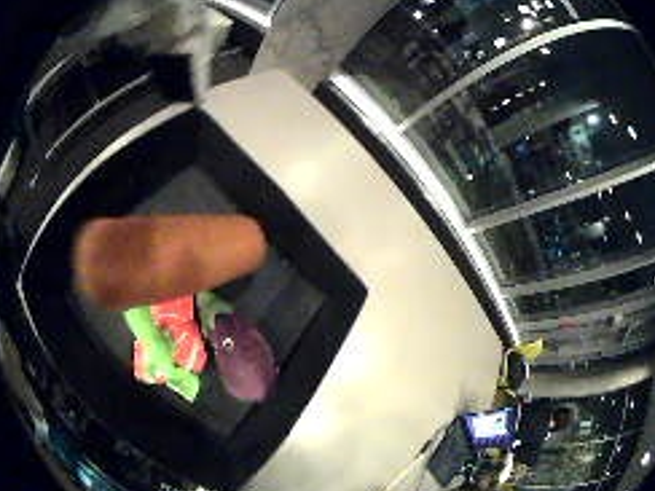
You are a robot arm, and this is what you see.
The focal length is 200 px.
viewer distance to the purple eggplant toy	228 mm
